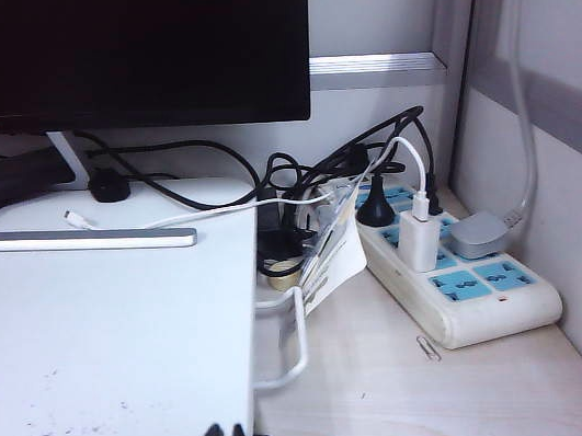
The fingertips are 16.4 cm off the table.
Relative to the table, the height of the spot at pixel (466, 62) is 15.0 cm.
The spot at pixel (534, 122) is 12.8 cm above the table.
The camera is 24.1 cm above the table.
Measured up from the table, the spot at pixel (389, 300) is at 0.0 cm.
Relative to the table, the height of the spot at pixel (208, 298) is 5.3 cm.
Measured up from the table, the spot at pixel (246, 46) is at 19.7 cm.
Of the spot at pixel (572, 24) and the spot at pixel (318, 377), the spot at pixel (572, 24) is higher.
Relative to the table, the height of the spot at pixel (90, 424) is 5.3 cm.
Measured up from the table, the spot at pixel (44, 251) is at 5.3 cm.
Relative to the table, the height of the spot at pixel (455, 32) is 18.2 cm.
